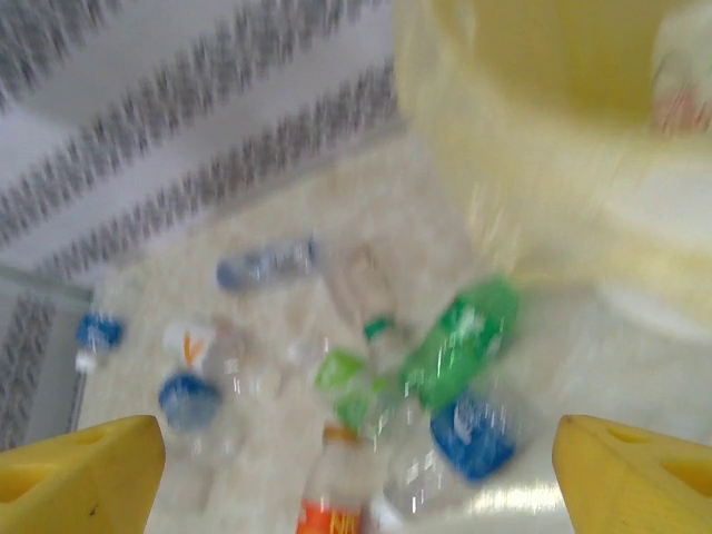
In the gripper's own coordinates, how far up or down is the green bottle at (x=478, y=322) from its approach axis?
It's 13.0 centimeters down in the gripper's frame.

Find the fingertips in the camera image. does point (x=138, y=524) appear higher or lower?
Point (x=138, y=524) is lower in the camera image.

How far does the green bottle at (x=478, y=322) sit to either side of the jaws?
Probably 10.6 centimeters to the right.

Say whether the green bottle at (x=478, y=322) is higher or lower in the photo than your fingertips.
In the photo, the green bottle at (x=478, y=322) appears higher than the fingertips.

